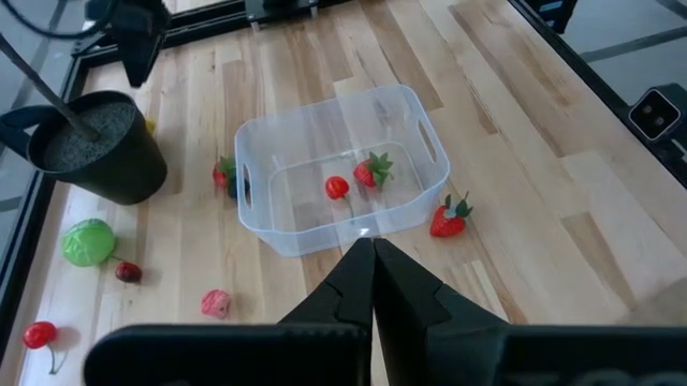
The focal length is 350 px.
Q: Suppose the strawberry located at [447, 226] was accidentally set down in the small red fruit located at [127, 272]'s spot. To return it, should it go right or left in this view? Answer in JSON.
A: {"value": "right"}
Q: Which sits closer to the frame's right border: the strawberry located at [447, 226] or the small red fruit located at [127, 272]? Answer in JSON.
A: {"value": "the strawberry"}
